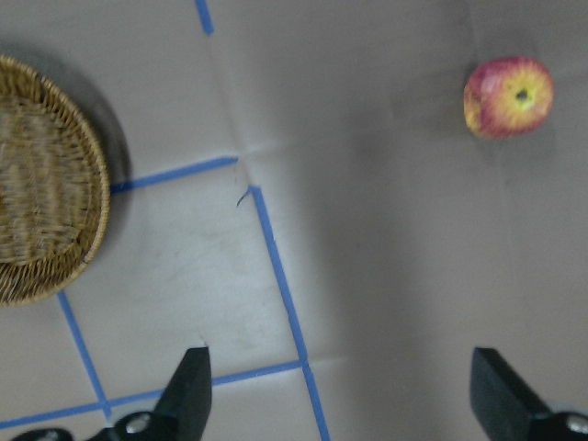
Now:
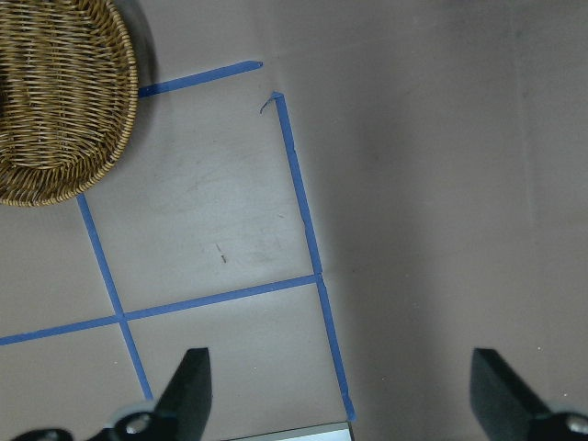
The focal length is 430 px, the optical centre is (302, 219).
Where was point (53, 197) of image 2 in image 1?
[28, 297]
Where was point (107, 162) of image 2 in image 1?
[82, 261]
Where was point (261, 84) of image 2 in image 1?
[237, 178]
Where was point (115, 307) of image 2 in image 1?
[98, 394]
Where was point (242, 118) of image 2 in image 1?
[219, 210]
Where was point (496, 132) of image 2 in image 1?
[478, 219]
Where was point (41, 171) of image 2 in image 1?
[17, 267]
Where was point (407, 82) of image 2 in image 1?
[386, 172]
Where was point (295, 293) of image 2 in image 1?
[280, 378]
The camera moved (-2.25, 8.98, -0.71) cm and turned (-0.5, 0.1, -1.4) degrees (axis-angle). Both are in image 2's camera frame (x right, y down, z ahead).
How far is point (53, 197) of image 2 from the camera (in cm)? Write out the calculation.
Match in image 1: (28, 297)
Lens distortion: small
Without the rotation = (28, 297) rotated by (0.5, -0.1, 1.4) degrees = (26, 286)
Shift in y = 286 − 197 = 89 px
Pixels from centre = 286 − 219 = 67 px
Depth = (focal length × move down − pixels from centre × move ahead) / shift = (430 × 8.98 − 67 × (-0.71)) / 89 = (3861.4 − (-47.57)) / 89 = 3908.97 / 89 = 43.9 cm
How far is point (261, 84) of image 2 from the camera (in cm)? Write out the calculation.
Match in image 1: (237, 178)
Lens distortion: small
Without the rotation = (237, 178) rotated by (0.5, -0.1, 1.4) degrees = (237, 173)
Shift in y = 173 − 84 = 89 px
Pixels from centre = 173 − 219 = -46 px
Depth = (focal length × move down − pixels from centre × move ahead) / shift = (430 × 8.98 − (-46) × (-0.71)) / 89 = (3861.4 − 32.66) / 89 = 3828.74 / 89 = 43.0 cm
